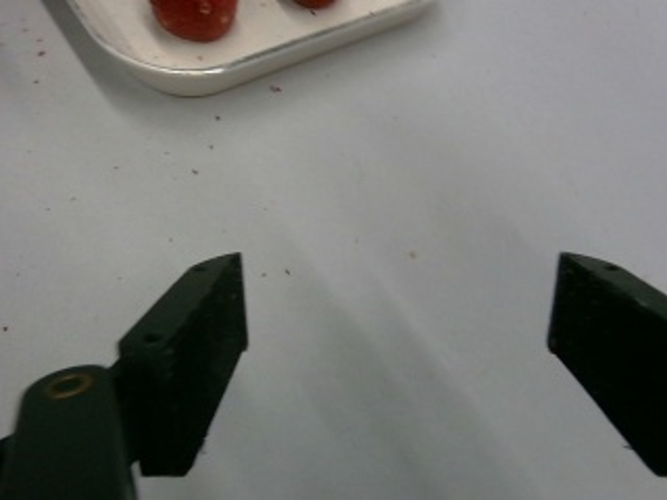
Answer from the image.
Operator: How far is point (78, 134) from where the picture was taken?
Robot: approx. 147 mm
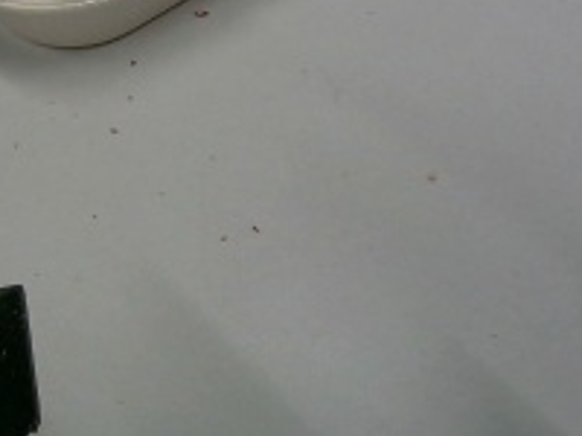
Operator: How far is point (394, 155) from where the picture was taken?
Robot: approx. 154 mm
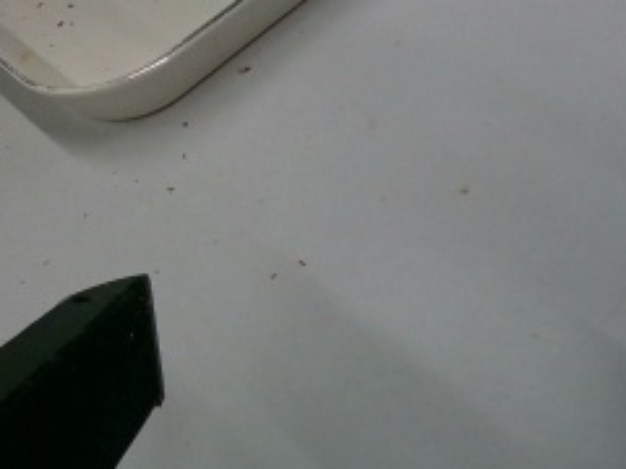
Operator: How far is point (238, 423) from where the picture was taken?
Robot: approx. 118 mm
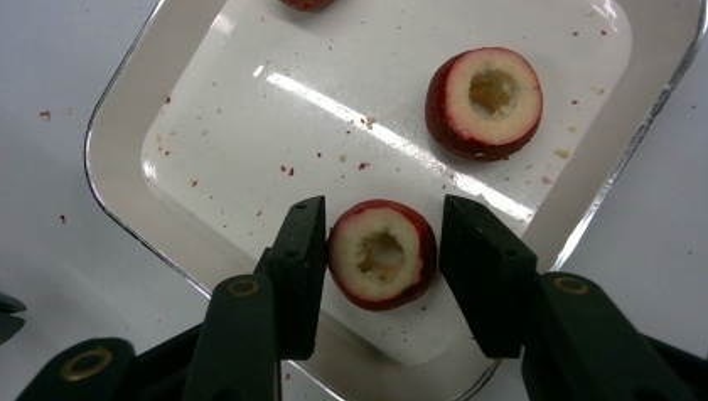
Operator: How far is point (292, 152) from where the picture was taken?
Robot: approx. 126 mm
